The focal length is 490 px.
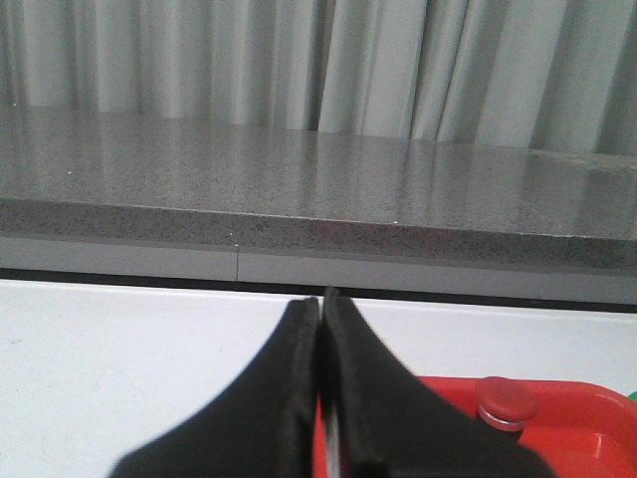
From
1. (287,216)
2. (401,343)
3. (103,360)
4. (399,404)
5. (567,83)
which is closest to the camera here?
(399,404)

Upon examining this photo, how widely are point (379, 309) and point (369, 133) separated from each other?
2.320 feet

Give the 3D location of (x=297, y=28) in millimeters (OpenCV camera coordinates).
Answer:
(-51, -429, 1118)

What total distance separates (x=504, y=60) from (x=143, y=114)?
0.867 m

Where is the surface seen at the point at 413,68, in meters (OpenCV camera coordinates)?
(0.221, -0.348, 1.149)

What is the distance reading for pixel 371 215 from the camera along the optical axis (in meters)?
0.577

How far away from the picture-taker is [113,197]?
1.824 feet

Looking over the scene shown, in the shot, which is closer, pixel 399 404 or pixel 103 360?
pixel 399 404

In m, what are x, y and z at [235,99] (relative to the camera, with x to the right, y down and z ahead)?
(-0.198, -0.278, 1.154)

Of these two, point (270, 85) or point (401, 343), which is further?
point (270, 85)

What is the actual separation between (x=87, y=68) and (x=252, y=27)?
0.387 m

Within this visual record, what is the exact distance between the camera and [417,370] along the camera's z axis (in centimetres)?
46.3

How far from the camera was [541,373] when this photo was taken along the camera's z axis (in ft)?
1.558

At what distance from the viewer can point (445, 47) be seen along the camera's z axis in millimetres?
1132

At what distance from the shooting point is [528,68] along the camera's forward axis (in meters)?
1.169

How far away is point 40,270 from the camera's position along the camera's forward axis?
565 mm

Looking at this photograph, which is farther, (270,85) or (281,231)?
(270,85)

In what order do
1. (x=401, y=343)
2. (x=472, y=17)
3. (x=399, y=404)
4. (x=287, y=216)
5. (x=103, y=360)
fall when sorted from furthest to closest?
1. (x=472, y=17)
2. (x=287, y=216)
3. (x=401, y=343)
4. (x=103, y=360)
5. (x=399, y=404)

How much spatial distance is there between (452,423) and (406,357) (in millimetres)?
435

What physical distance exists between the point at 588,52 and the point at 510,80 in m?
0.197

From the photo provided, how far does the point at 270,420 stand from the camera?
0.224ft

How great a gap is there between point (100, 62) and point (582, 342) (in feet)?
3.489

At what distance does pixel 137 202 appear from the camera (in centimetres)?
54.7
